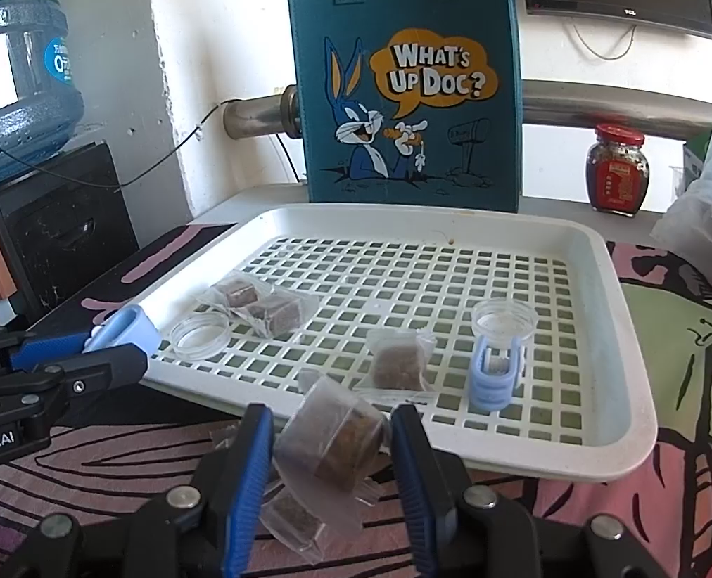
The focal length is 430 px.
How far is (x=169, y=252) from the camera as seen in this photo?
0.441 m

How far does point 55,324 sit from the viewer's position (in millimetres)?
324

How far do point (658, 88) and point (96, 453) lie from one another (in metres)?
1.760

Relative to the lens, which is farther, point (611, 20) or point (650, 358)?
point (611, 20)

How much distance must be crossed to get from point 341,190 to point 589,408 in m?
0.398

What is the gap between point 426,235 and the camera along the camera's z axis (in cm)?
37.1

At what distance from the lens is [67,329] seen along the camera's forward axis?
1.035ft

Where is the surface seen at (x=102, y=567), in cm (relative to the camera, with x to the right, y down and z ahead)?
(-4.7, 5.3, 5.8)

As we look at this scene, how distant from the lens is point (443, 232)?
14.38 inches

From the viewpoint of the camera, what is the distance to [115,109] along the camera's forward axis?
0.521 m

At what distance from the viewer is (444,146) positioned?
457mm

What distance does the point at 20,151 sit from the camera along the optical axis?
0.366 metres

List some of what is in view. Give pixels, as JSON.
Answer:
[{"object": "clear-wrapped brown snack cube", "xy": [338, 437]}]

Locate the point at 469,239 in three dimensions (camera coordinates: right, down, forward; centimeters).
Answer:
(9.7, -4.2, 35.7)

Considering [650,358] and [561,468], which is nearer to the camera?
[561,468]

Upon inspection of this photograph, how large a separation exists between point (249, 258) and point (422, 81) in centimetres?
27.0

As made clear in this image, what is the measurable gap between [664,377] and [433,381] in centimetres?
14.5

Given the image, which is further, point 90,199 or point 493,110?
point 90,199
